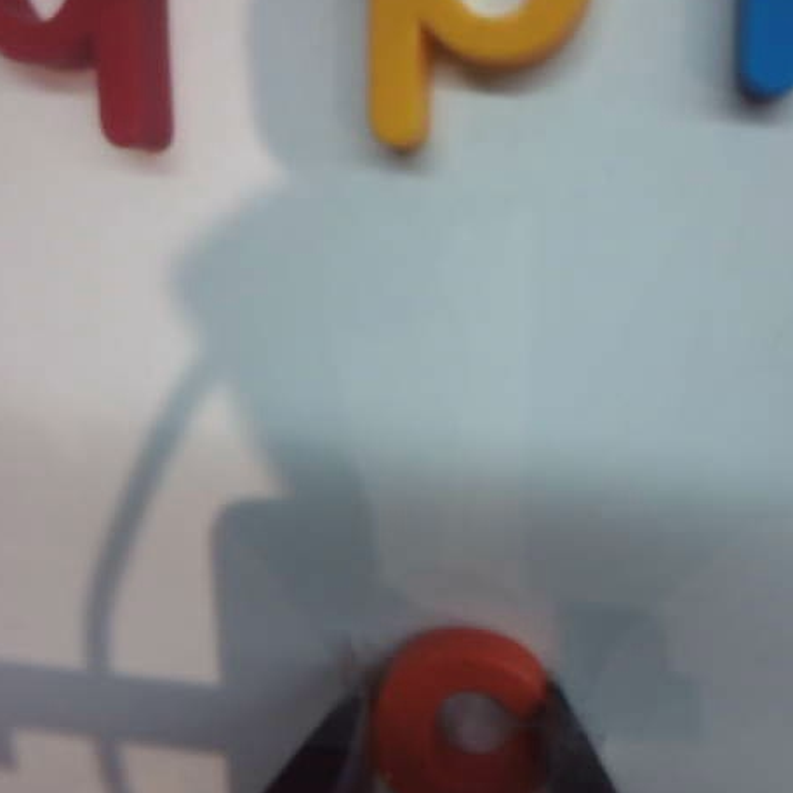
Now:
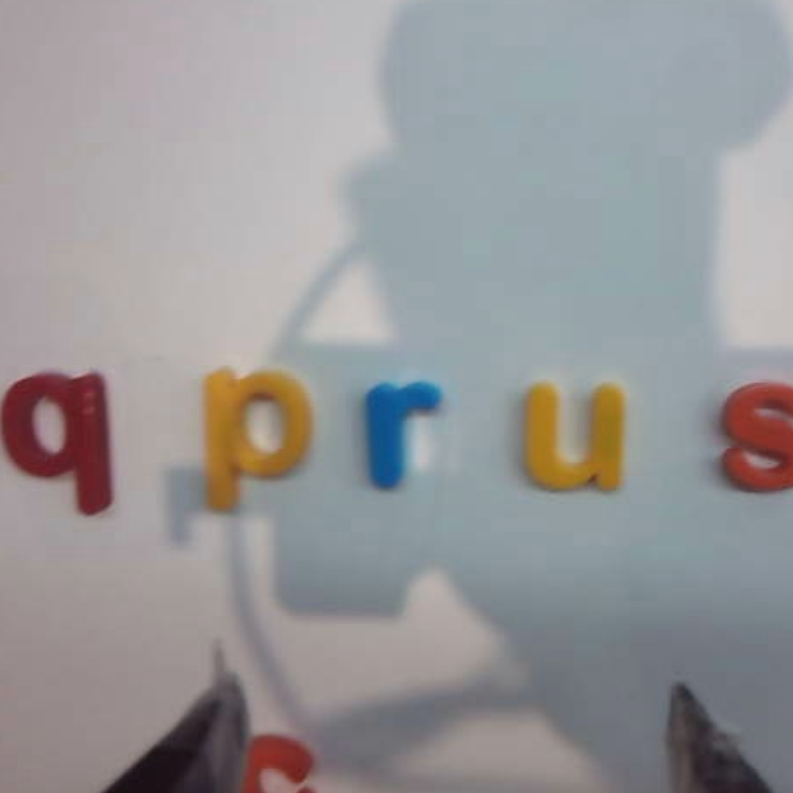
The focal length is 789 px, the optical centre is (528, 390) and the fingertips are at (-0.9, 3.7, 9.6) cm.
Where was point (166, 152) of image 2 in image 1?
out of view
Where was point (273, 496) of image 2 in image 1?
[506, 129]
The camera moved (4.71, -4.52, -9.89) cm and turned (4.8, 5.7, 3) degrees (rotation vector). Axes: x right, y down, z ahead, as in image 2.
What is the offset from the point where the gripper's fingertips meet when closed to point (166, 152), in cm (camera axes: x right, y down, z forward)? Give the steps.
Same point in image 1: out of view, so can't triangulate
Depth by eye ≈ 17.3 cm
Right of the camera = (x - centre x) × depth / focal length = (166 - 528) × 17.3 / 789 = -7.9 cm
Down from the camera = (y - centre y) × depth / focal length = (152 - 390) × 17.3 / 789 = -5.2 cm
Offset = (right, down, depth) - fingertips = (-7.9, -5.2, 17.3) - (-0.9, 3.7, 9.6) = (-7.0, -8.9, 7.7) cm
Would closing now pinch that exact spot? no
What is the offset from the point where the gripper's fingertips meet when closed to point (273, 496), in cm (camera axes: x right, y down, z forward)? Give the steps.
Same point in image 1: (506, 129)
Lens distortion: small
With the camera's turn undone = (506, 129) rotated by (-4.8, -5.7, -3) degrees = (417, 202)
Shift in y = 202 - 496 = -294 px
Pixels from centre = 202 - 390 = -188 px
Depth = (focal length × move down - pixels from centre × move ahead) / shift = (789 × (-4.52) - (-188) × (-9.89)) / (-294) = (-3566.28 - 1859.32) / (-294) = -5425.6 / (-294) = 18.5 cm
Right of the camera = (x - centre x) × depth / focal length = (273 - 528) × 18.5 / 789 = -6.0 cm
Down from the camera = (y - centre y) × depth / focal length = (496 - 390) × 18.5 / 789 = 2.5 cm
Offset = (right, down, depth) - fingertips = (-6.0, 2.5, 18.5) - (-0.9, 3.7, 9.6) = (-5.1, -1.2, 8.9) cm
Would closing now pinch that exact spot? no
